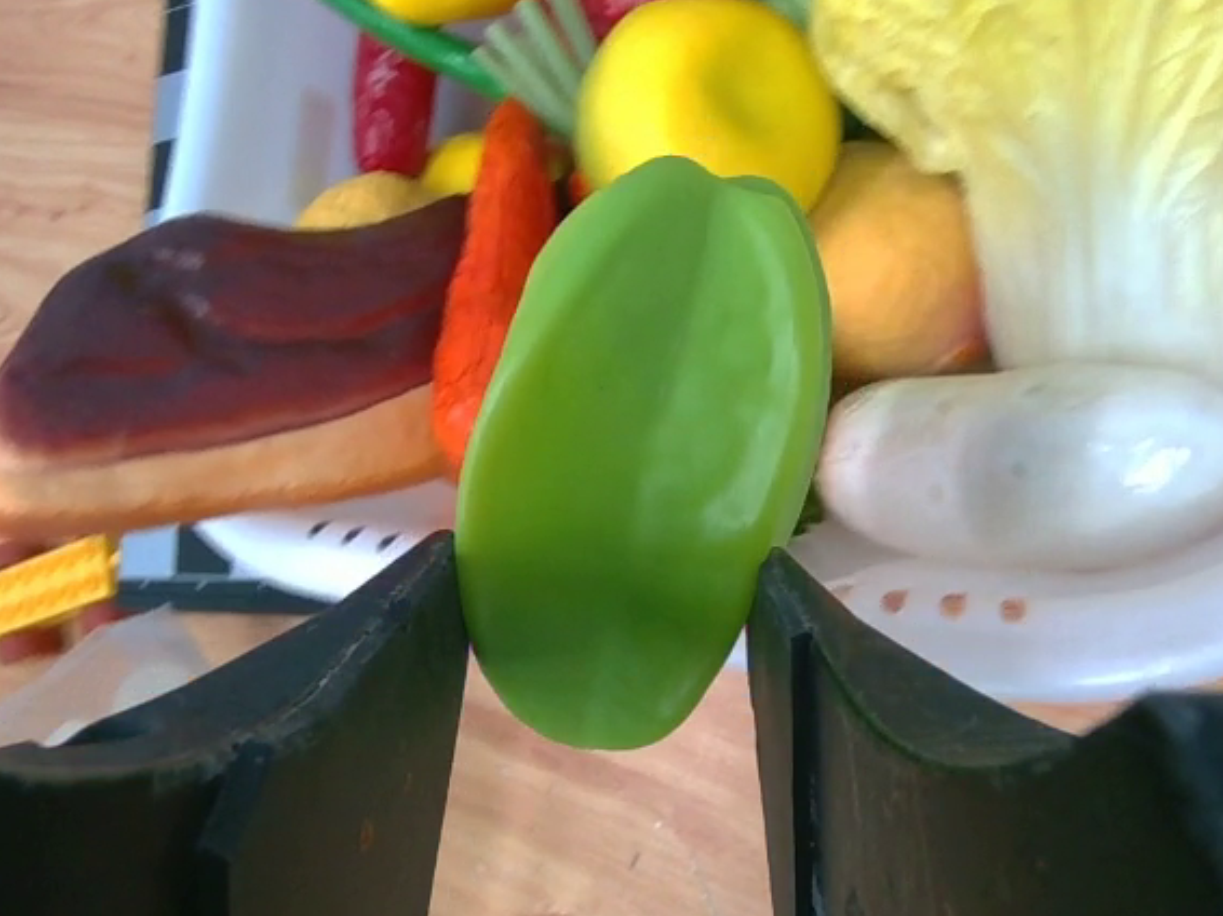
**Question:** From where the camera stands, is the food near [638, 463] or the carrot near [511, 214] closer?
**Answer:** That would be the food.

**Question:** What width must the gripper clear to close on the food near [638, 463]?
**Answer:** Best guess: 4.6 cm.

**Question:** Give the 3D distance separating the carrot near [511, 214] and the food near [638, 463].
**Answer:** Estimated: 16.9 cm.

